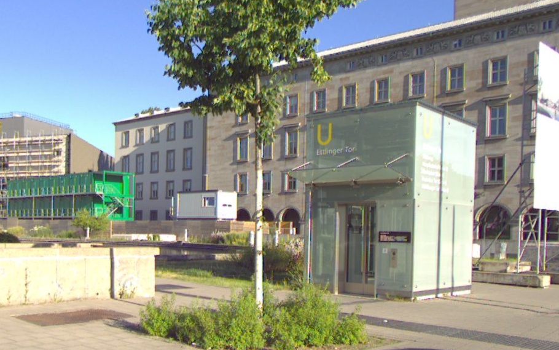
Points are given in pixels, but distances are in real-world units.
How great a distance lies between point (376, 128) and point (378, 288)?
3.50m

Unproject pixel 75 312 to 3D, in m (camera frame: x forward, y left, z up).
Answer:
(8.80, 3.08, -1.99)

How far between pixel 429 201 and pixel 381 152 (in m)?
1.49

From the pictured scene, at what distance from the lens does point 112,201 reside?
249 feet

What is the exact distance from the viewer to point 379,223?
48.1 feet

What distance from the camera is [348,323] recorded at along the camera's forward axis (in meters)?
8.29

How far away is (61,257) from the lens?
1008cm

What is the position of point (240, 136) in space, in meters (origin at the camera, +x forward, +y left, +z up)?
(76.04, 4.89, 4.50)

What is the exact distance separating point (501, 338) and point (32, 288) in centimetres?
710

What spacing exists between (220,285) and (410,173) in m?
4.95

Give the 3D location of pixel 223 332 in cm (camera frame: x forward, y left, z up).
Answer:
(712, 64, -178)

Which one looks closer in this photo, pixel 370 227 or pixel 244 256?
pixel 370 227

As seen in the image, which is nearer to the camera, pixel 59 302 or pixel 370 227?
pixel 59 302

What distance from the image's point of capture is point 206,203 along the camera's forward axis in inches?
2506

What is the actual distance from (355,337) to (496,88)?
54.6m

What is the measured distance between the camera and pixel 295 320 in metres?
7.74

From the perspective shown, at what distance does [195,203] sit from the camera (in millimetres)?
64592

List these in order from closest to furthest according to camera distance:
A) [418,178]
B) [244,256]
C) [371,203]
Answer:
[418,178]
[371,203]
[244,256]

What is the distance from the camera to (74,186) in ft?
248

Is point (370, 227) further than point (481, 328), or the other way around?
point (370, 227)

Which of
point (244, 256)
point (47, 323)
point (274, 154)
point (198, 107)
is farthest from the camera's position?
point (274, 154)

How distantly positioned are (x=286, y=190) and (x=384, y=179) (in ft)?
186

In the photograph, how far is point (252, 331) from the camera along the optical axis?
7.21 metres
